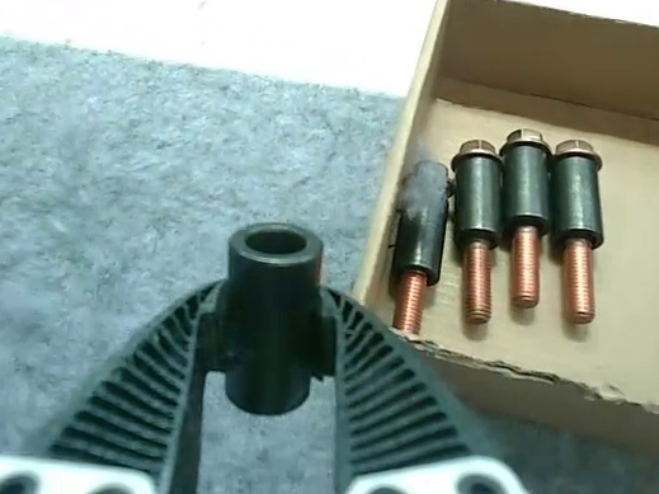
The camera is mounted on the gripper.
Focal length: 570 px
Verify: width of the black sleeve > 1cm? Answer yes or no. Yes
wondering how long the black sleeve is Roughly 3.9cm
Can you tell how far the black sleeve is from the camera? Roughly 11.0cm
